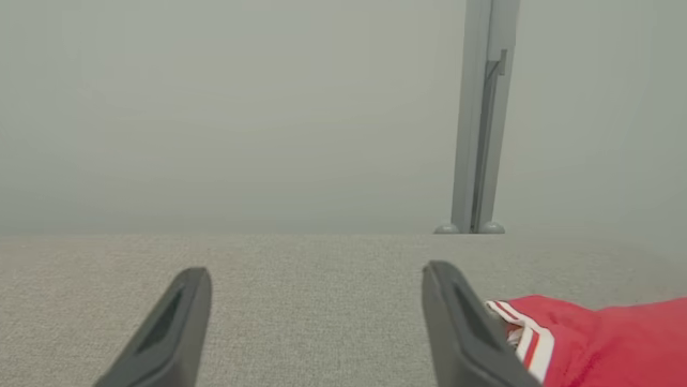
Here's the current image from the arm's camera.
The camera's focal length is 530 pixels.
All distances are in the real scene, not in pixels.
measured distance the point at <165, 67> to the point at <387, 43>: 32 cm
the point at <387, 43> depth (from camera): 75 cm
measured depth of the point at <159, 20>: 75 cm
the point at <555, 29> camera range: 74 cm
